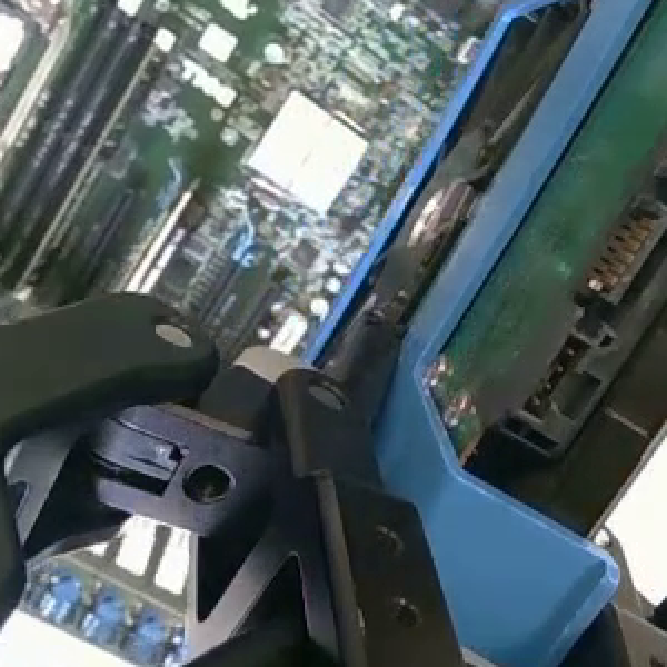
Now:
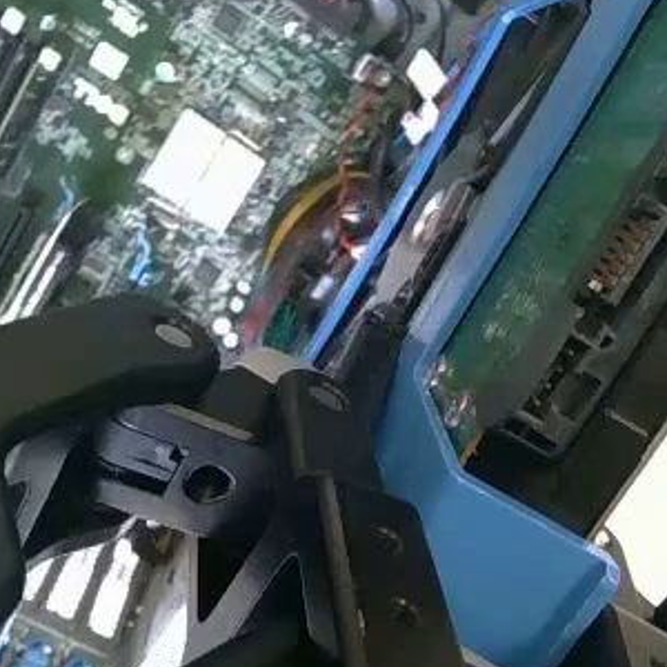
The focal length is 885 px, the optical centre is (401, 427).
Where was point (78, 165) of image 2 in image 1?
[184, 146]
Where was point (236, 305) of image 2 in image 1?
[333, 286]
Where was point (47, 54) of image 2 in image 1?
[163, 35]
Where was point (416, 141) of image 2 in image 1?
hidden
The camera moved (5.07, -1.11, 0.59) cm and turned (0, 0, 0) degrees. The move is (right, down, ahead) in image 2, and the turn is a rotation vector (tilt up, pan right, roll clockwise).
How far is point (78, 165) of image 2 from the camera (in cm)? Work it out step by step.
Same point in image 1: (184, 146)
Lens distortion: small
With the camera's turn undone = (184, 146) rotated by (0, 0, 0) degrees = (184, 146)
Shift in x = 184 - 78 = 106 px
Pixels from centre = 184 - 401 = -217 px
Depth = (focal length * move right - pixels from centre * move ahead) / shift = (885 * 5.07 - (-217) * 0.59) / 106 = (4486.95 - (-128.03)) / 106 = 4614.98 / 106 = 43.5 cm
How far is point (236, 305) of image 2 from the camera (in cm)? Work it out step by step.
Same point in image 1: (333, 286)
Lens distortion: small
With the camera's turn undone = (333, 286) rotated by (0, 0, 0) degrees = (333, 286)
Shift in x = 333 - 236 = 97 px
Pixels from centre = 333 - 401 = -68 px
Depth = (focal length * move right - pixels from centre * move ahead) / shift = (885 * 5.07 - (-68) * 0.59) / 97 = (4486.95 - (-40.12)) / 97 = 4527.07 / 97 = 46.7 cm
